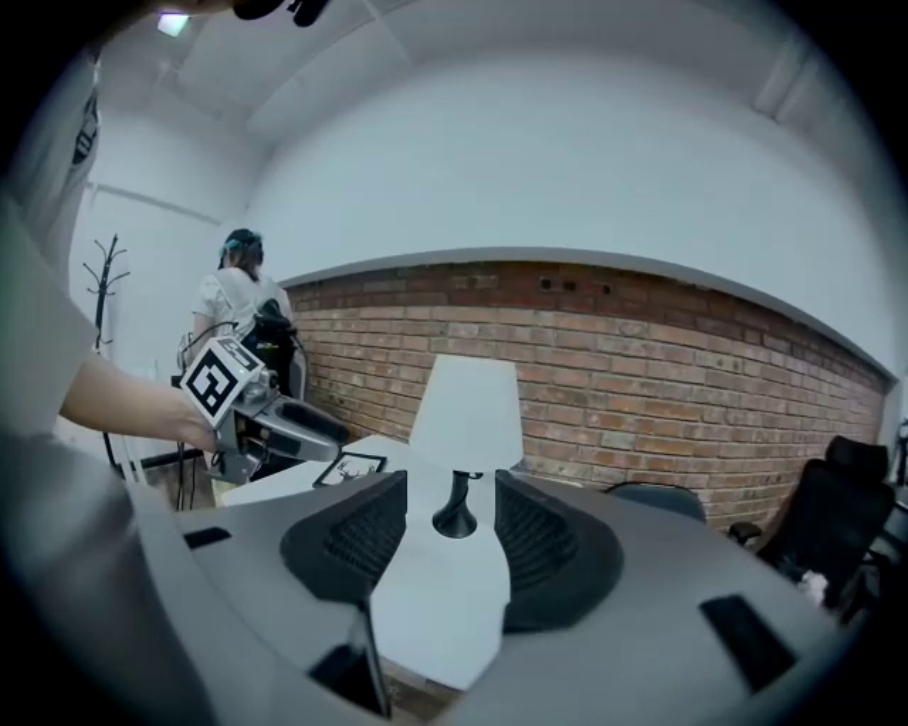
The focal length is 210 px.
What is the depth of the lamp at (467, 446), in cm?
35.6
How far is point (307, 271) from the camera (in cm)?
83.1
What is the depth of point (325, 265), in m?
0.781
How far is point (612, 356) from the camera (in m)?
0.563
